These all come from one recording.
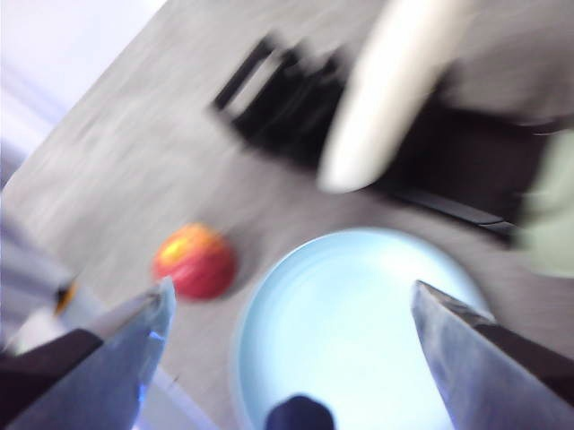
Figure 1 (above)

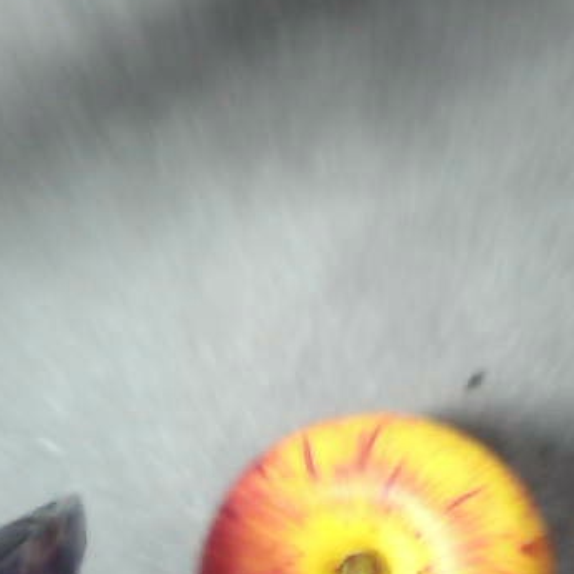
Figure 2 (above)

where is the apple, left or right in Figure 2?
right
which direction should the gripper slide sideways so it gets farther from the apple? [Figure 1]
right
